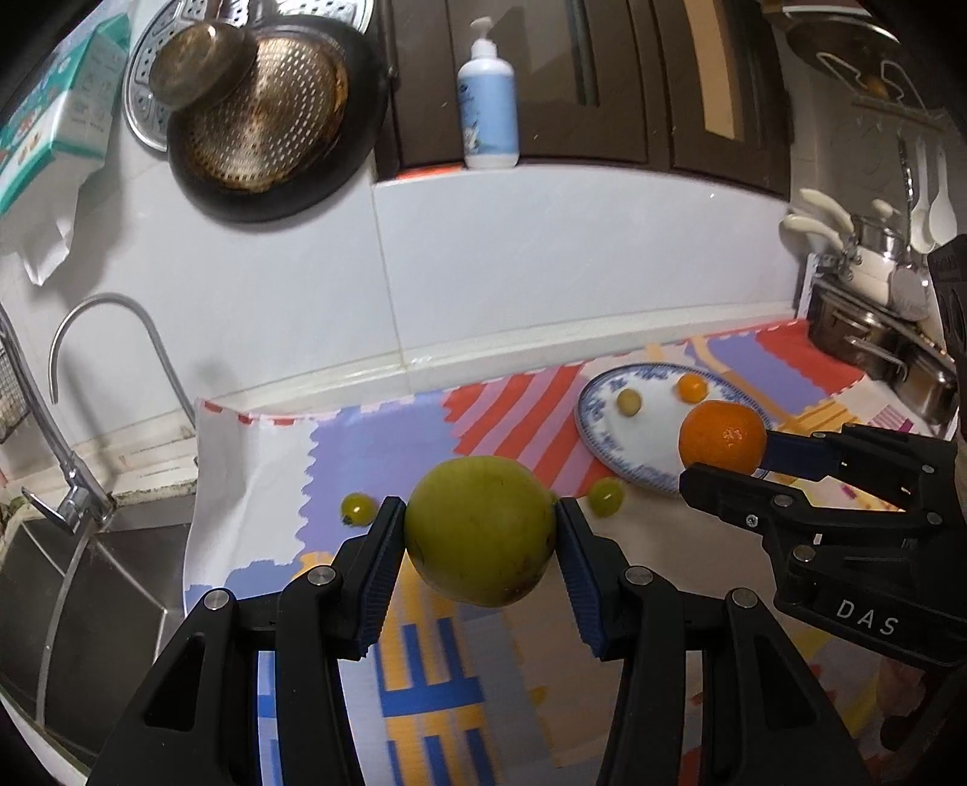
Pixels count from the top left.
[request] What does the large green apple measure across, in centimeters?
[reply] 4.5cm.
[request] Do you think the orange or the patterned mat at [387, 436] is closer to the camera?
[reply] The orange.
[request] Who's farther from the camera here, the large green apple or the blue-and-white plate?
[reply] The blue-and-white plate.
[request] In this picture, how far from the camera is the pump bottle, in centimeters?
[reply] 28.4cm.
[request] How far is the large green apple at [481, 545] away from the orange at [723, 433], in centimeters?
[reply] 9.8cm.
